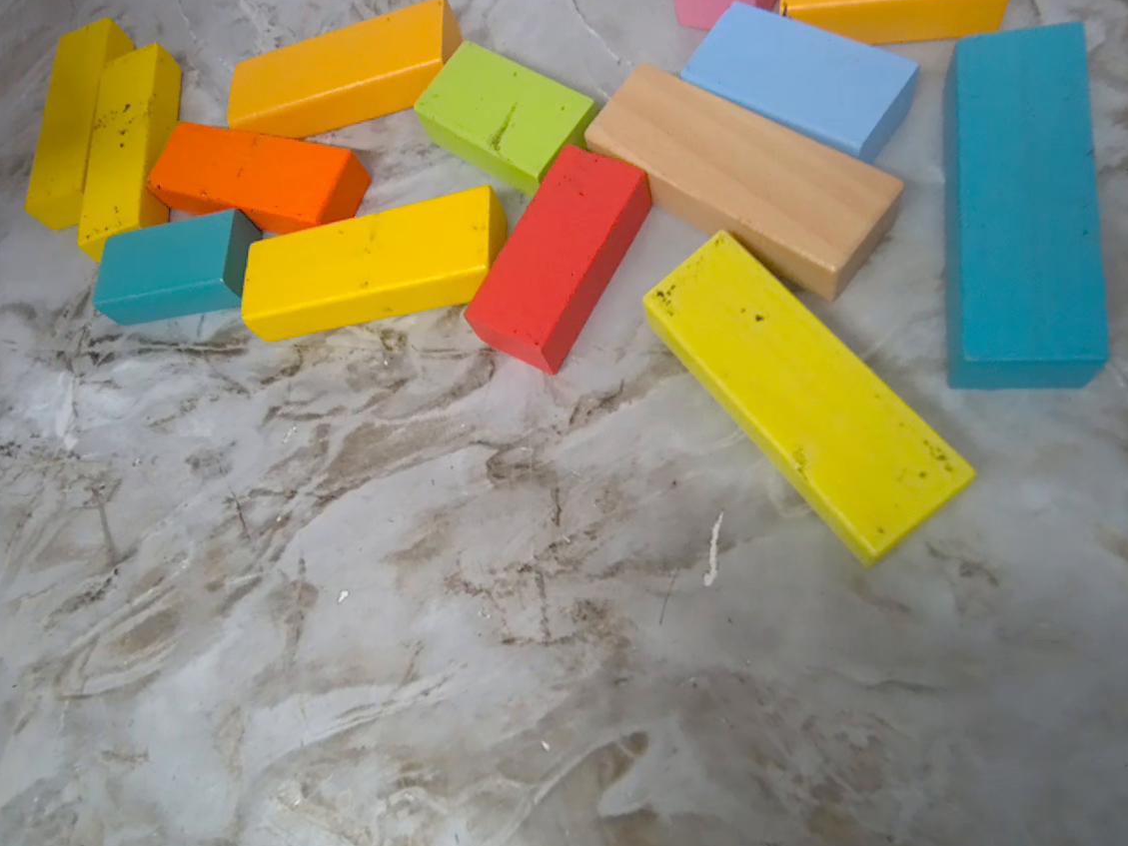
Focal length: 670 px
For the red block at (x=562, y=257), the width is 32mm.
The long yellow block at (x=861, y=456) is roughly 31mm across.
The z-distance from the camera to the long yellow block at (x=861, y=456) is 158mm.
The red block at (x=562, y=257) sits 197mm from the camera.
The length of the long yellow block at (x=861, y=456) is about 88mm.
